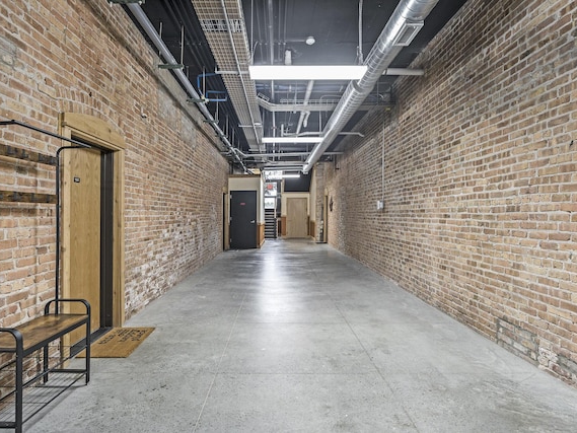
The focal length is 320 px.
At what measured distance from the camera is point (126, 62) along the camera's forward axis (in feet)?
11.7

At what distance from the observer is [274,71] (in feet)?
12.2

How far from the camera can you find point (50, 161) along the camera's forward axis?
2.19 m

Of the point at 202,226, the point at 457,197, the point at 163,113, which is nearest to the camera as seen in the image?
the point at 457,197

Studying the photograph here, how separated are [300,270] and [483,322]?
4153mm

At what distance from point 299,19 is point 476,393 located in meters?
4.34

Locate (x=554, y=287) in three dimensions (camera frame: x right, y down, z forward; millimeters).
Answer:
(1981, 530, 2460)

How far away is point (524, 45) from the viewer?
9.01ft

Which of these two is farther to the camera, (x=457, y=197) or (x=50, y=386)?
(x=457, y=197)

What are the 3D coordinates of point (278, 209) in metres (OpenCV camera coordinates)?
(-0.62, -0.42, 18.77)

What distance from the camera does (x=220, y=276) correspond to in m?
6.27

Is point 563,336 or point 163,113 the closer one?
point 563,336

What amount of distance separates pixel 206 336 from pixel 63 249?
1478mm

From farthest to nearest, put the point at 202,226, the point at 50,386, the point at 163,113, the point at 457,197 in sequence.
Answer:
the point at 202,226, the point at 163,113, the point at 457,197, the point at 50,386

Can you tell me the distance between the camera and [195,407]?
6.45 feet

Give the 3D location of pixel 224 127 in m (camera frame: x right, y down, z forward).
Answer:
(-1.82, -2.52, 9.01)

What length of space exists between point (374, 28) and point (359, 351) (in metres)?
4.01

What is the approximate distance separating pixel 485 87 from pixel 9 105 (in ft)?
13.0

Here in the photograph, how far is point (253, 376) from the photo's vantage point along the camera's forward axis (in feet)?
7.69

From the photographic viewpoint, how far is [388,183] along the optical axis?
6121 millimetres

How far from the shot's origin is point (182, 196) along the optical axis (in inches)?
227

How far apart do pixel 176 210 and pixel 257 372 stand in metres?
3.72

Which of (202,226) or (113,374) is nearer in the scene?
(113,374)
